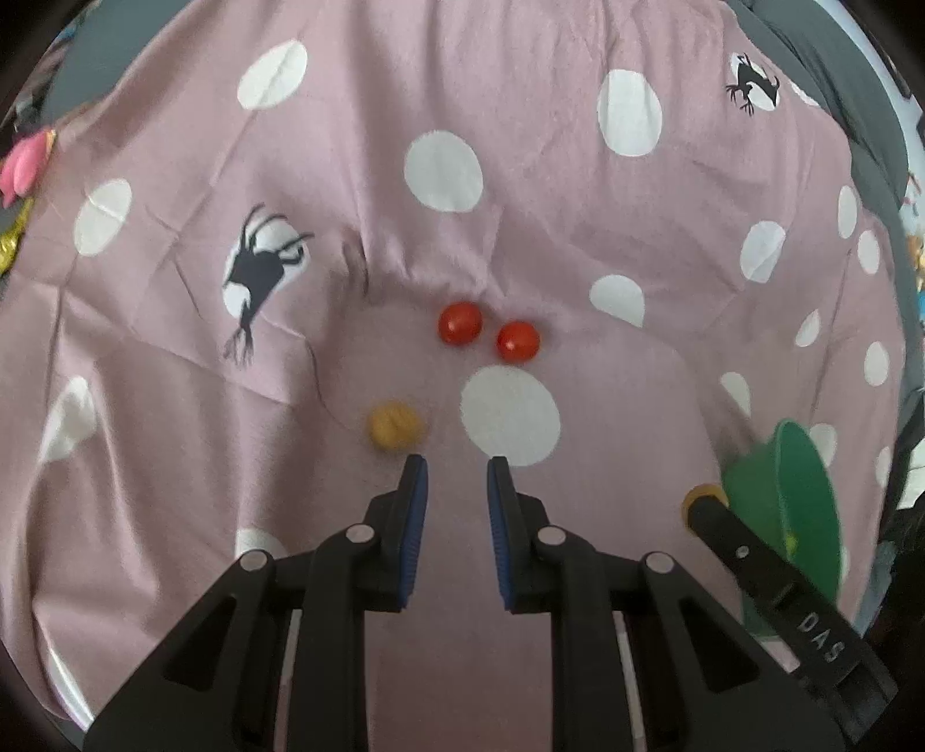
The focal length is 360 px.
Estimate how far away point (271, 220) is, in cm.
18.3
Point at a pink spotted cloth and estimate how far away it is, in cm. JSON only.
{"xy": [560, 165], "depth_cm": 23.6}
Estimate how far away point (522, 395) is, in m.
0.230
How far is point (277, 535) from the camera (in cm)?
11.5
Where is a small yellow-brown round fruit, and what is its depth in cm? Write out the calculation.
Position in the image: (396, 427)
Opposite edges: (367, 426), (424, 426)
Size in pixels = 424 - 367 = 57 px
True size ≈ 2.9 cm
Distance from the camera = focal length × true size / size in pixels = 360 × 2.9 / 57 = 18.3 cm
